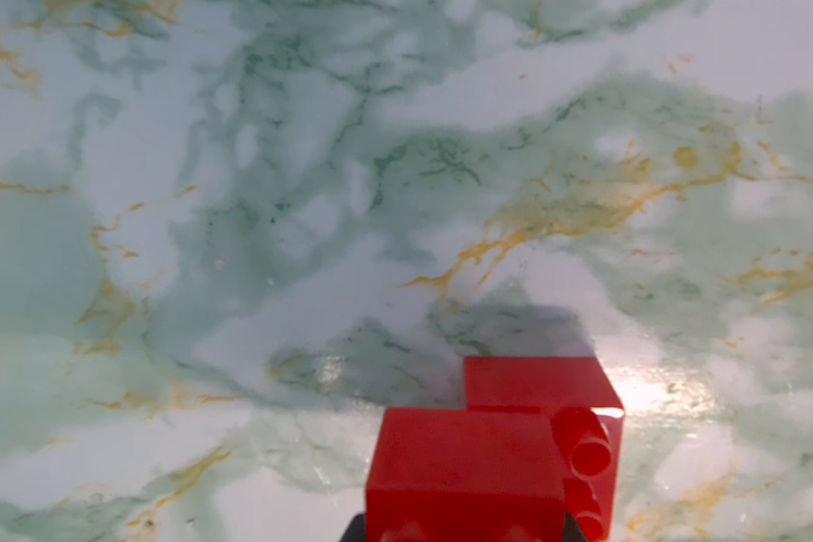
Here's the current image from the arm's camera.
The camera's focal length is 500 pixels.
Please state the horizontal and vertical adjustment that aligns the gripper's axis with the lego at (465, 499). 0 cm to the right and 2 cm up.
